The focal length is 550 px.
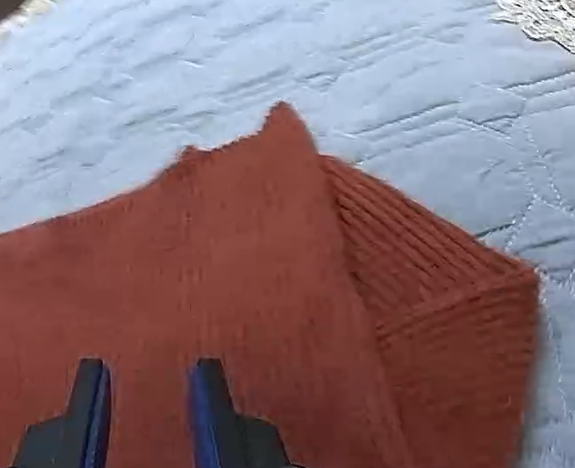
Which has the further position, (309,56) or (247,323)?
(309,56)

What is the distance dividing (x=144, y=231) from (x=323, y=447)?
0.112 m

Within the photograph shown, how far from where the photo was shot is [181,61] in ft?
0.982

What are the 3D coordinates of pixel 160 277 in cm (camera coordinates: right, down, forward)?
(-4.2, 1.4, 17.9)

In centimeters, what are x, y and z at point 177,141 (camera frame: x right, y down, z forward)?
(-5.0, -4.3, 24.8)

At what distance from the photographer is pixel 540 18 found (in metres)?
0.206

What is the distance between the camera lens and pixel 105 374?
10.9cm

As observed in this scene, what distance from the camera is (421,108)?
20.1 centimetres

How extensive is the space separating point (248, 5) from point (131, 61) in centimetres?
8.3

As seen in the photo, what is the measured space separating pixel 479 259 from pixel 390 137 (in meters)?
0.073

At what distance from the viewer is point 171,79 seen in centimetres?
29.0

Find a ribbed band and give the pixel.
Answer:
[443,326]

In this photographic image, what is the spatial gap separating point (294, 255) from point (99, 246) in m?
0.087

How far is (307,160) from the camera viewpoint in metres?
0.181

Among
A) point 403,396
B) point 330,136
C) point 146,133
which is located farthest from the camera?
point 146,133

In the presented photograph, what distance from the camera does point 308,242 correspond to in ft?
0.525

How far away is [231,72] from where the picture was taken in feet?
0.887

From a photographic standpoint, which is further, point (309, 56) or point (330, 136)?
point (309, 56)
